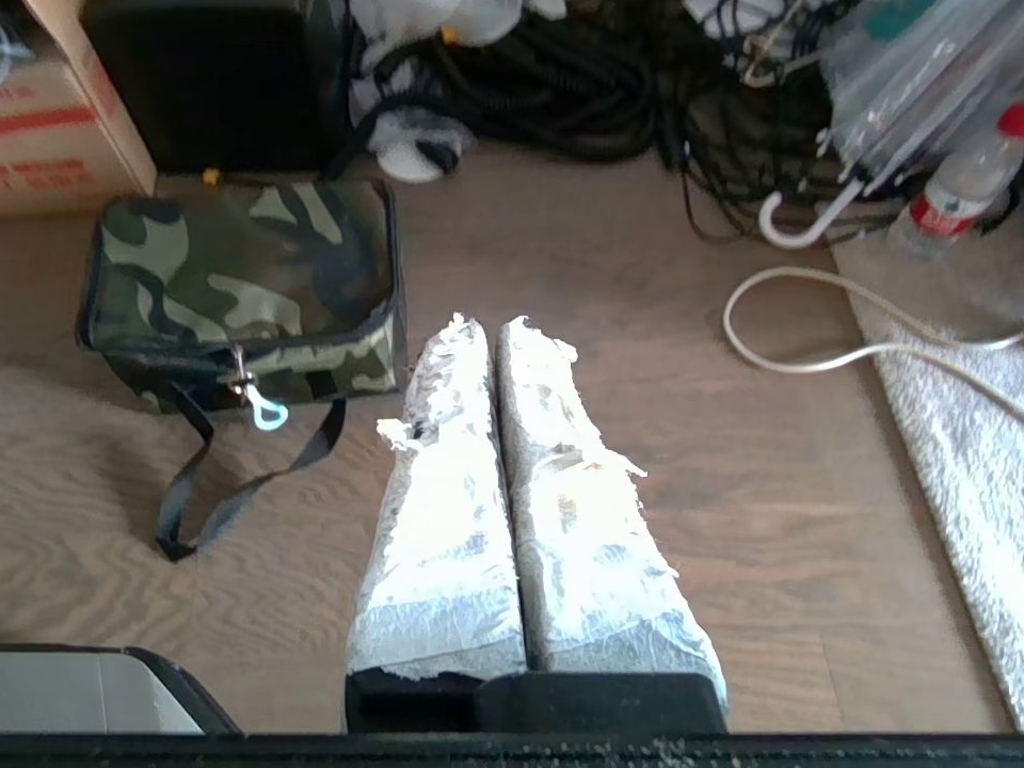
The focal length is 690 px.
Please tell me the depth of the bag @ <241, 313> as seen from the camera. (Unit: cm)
Its depth is about 66.9 centimetres.
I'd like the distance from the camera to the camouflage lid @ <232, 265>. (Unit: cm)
It's 68.6 centimetres away.
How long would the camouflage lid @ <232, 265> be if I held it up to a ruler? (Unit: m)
close to 0.303 metres
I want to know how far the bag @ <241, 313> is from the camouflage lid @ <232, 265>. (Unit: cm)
My estimate is 5.5 centimetres.
